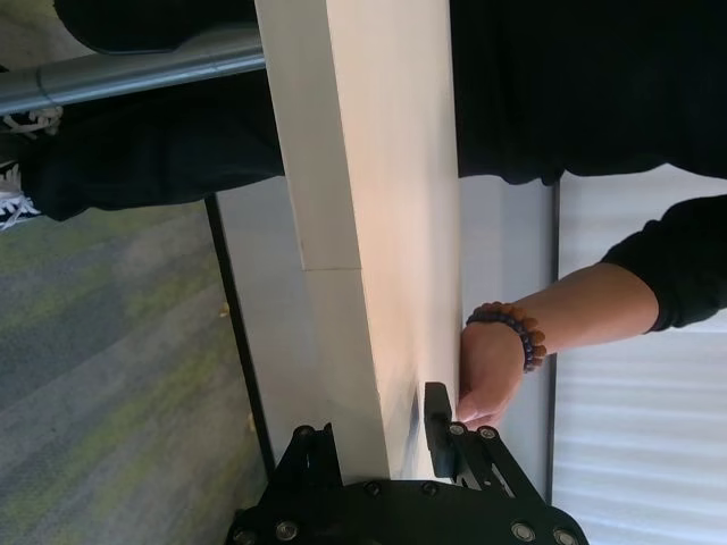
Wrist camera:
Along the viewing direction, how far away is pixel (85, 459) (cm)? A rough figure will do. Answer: Depth: 93 centimetres.
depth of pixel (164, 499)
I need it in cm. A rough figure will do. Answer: Approximately 115 centimetres.
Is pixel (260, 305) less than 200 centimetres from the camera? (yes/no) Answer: yes
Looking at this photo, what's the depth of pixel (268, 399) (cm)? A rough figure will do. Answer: It's about 159 centimetres away.
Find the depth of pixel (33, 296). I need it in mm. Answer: Close to 835 millimetres.
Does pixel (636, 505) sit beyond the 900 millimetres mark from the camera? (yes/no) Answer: yes
